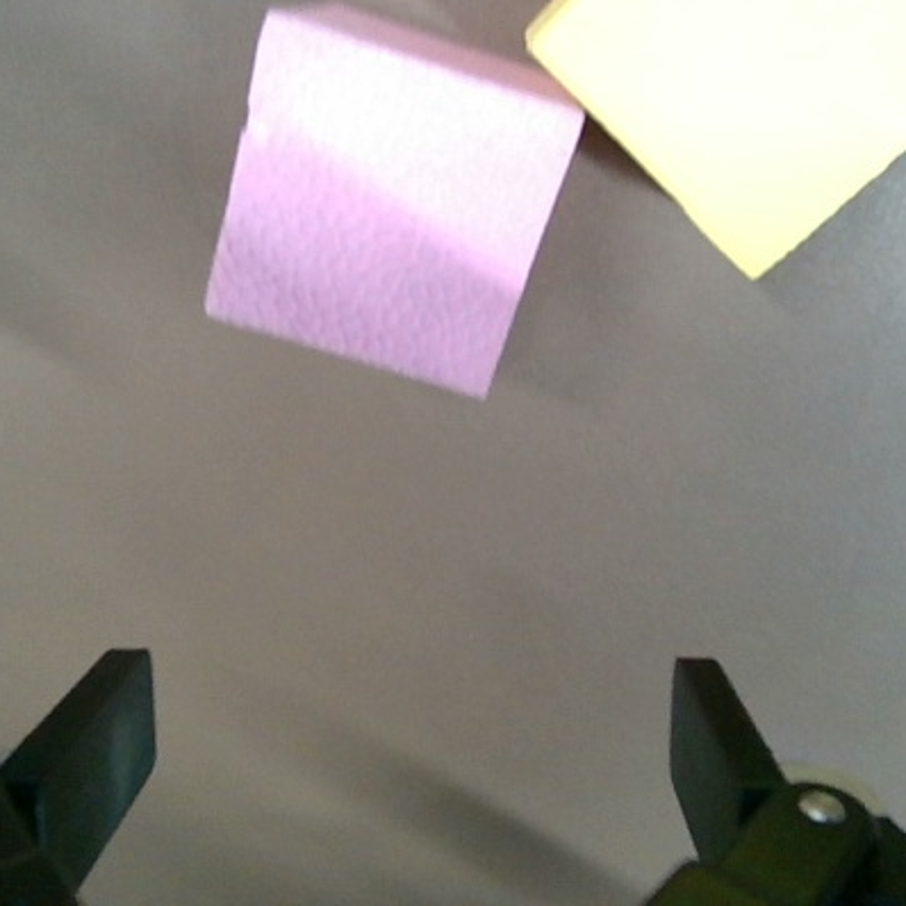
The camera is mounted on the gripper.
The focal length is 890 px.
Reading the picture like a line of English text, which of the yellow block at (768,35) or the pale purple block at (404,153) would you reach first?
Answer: The pale purple block.
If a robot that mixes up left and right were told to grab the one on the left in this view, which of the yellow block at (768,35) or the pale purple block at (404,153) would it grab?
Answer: The yellow block.
